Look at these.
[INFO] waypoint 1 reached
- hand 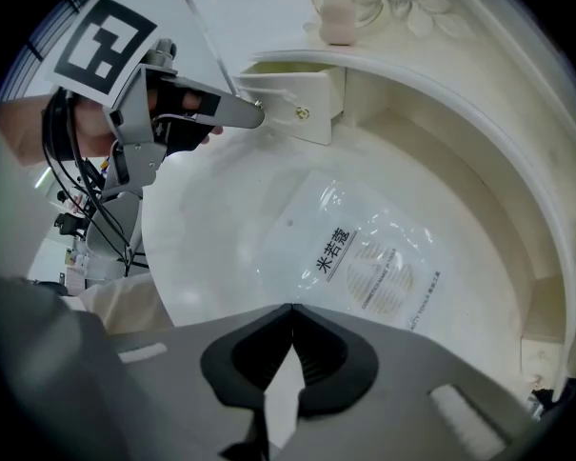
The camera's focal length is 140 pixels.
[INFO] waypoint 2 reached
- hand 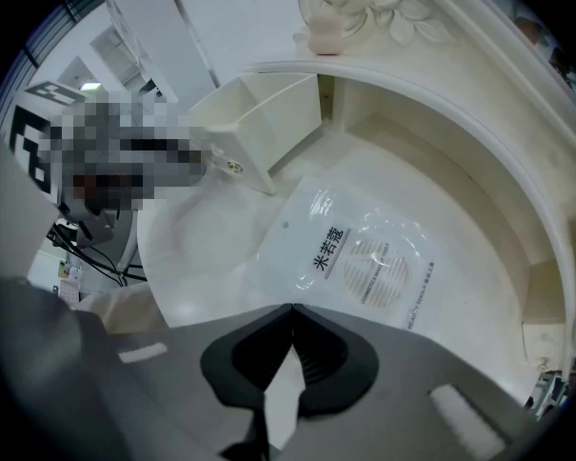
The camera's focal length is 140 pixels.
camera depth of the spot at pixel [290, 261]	11.0 cm
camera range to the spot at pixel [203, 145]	10.1 cm
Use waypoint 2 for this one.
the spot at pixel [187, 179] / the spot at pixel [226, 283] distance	10.4 cm
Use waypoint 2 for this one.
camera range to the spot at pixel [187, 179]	11.9 cm
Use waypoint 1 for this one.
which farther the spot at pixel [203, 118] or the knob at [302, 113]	The knob at [302, 113]
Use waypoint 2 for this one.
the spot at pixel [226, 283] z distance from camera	11.5 cm
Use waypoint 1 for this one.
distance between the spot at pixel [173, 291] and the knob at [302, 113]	22.8 cm
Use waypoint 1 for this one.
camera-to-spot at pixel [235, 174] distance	15.4 cm
